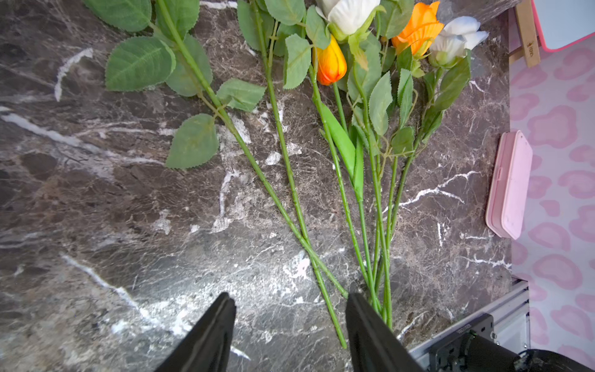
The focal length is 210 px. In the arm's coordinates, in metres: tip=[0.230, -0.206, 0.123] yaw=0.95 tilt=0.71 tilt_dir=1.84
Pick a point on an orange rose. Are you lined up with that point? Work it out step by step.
Orange rose: pixel (424, 27)
Going straight down, the gripper lands at: (233, 251)
Error right in the image: about 0.209 m
Error up in the image: about 0.237 m
Image right, in the arm's axes = (cos(yaw), sin(yaw)) = (cos(0.95), sin(0.95)) = (0.582, 0.813)
Image up, in the arm's axes = (-sin(yaw), cos(yaw)) = (-0.813, 0.582)
Move = error right * image right + error up * image up = 0.209 * (0.582, 0.813) + 0.237 * (-0.813, 0.582) = (-0.071, 0.308) m
Goal = tip + move = (0.230, -0.206) + (-0.071, 0.308) = (0.159, 0.102) m
Length of the move = sqrt((-0.071)^2 + 0.308^2) = 0.316 m
Lined up (within 0.02 m)? 0.316 >= 0.02, so no
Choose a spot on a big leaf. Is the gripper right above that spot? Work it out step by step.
Big leaf: pixel (141, 62)
Going straight down, the gripper lands at: (233, 251)
Error right in the image: about -0.074 m
Error up in the image: about 0.143 m
Image right, in the arm's axes = (cos(yaw), sin(yaw)) = (cos(0.95), sin(0.95)) = (0.582, 0.813)
Image up, in the arm's axes = (-sin(yaw), cos(yaw)) = (-0.813, 0.582)
Move = error right * image right + error up * image up = -0.074 * (0.582, 0.813) + 0.143 * (-0.813, 0.582) = (-0.159, 0.023) m
Goal = tip + move = (0.230, -0.206) + (-0.159, 0.023) = (0.071, -0.183) m
Length of the move = sqrt((-0.159)^2 + 0.023^2) = 0.161 m
Lined up (within 0.02 m)? 0.161 >= 0.02, so no
